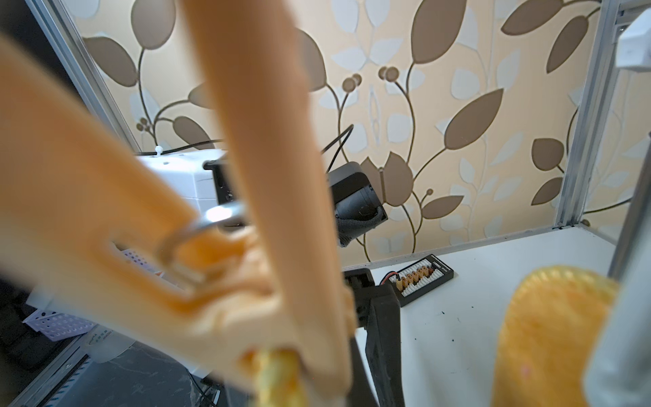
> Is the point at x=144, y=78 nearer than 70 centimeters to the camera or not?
yes
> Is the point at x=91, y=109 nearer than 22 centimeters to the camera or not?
no
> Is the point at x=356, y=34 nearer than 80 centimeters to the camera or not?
yes
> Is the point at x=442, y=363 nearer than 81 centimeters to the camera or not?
yes
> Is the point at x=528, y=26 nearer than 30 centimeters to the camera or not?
no
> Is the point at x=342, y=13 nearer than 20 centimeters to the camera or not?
no
